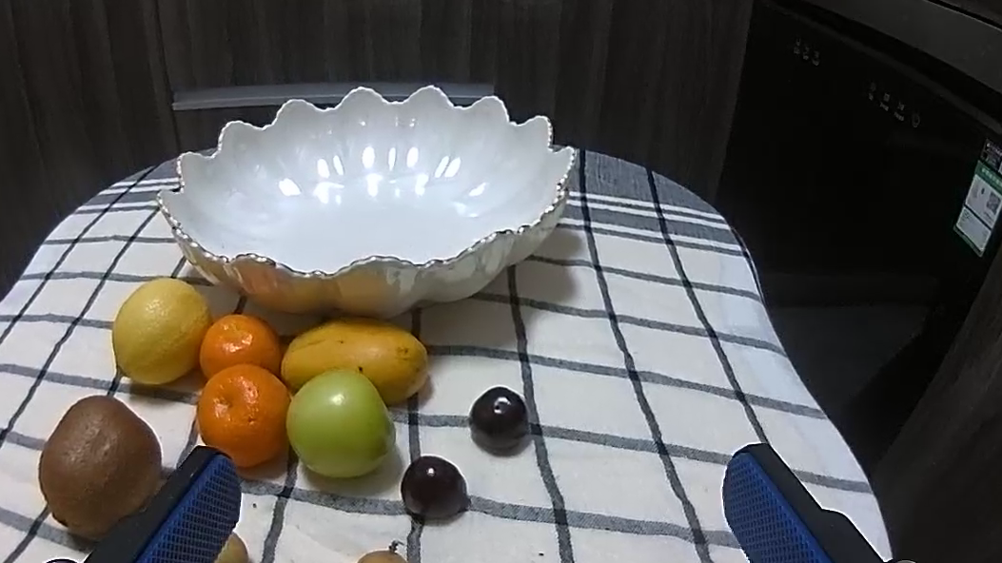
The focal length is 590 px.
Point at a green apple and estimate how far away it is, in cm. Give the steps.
Location: (340, 424)
Edges: (321, 374), (356, 478)
Apparent size = √((356 − 321)² + (478 − 374)²) = 110 px
Real size ≈ 4.7 cm
Distance from the camera = focal length × real size / apparent size = 590 × 4.7 / 110 = 25.2 cm
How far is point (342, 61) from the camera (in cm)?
90.0
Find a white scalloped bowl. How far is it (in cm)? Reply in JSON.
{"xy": [369, 202], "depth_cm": 46.9}
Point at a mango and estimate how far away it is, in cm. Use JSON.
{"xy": [355, 357], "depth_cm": 27.9}
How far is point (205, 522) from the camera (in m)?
0.09
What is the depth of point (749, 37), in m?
0.79
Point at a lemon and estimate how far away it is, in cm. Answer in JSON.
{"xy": [160, 332], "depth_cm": 27.4}
